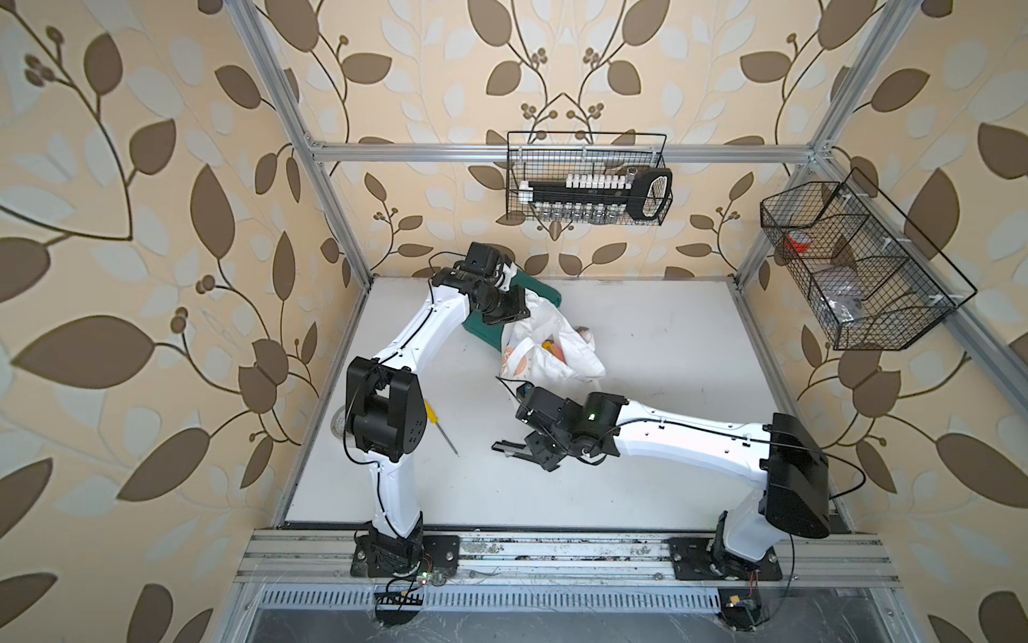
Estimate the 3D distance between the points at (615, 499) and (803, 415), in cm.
56.0
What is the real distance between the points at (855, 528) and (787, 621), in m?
0.288
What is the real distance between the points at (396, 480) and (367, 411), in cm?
11.6
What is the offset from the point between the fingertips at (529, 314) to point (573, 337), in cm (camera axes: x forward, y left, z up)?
0.5, -10.0, -5.1
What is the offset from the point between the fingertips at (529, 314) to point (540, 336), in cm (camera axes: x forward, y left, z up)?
12.0, -2.9, -5.5
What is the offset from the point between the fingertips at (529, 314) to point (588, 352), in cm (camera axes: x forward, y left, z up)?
2.4, -13.8, -8.9
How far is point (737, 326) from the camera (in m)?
1.119
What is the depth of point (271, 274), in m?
0.833
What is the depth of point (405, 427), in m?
0.512
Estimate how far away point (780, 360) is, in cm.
109.7
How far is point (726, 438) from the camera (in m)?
0.466
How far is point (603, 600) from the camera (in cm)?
71.3
